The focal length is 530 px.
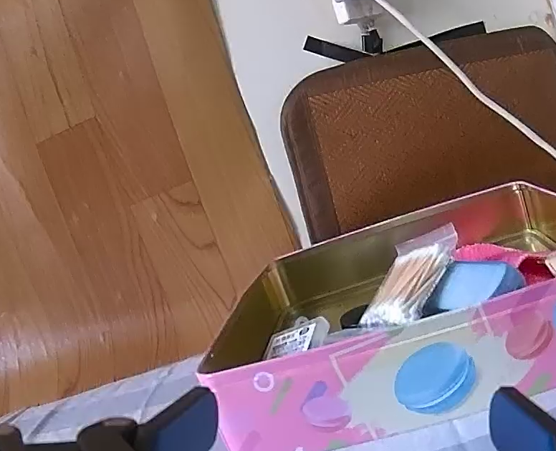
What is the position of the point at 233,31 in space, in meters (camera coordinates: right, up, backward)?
(-0.055, 0.218, -0.573)

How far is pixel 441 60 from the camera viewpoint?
546 millimetres

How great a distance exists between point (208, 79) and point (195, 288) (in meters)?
0.232

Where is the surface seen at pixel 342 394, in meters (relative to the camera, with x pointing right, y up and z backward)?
(0.031, -0.085, -0.258)

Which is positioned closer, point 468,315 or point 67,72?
point 468,315

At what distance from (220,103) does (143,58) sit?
105mm

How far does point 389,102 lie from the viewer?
0.549 meters

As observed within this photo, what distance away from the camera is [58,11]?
55.6cm

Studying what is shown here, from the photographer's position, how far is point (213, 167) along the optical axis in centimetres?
58.2

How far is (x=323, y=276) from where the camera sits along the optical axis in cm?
52.2

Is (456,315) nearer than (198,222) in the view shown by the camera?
Yes

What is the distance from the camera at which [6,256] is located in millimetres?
595

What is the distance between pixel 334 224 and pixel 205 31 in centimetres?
26.1

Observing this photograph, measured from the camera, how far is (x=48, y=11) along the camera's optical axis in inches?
21.89

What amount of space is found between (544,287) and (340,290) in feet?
0.982

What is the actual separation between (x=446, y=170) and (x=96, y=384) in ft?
1.562

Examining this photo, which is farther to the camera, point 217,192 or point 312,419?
point 217,192

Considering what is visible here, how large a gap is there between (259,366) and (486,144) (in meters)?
0.404

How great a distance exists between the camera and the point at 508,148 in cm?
54.8

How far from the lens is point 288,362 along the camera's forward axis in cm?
25.9

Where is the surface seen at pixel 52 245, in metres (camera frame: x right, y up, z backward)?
(-0.268, -0.018, -0.592)
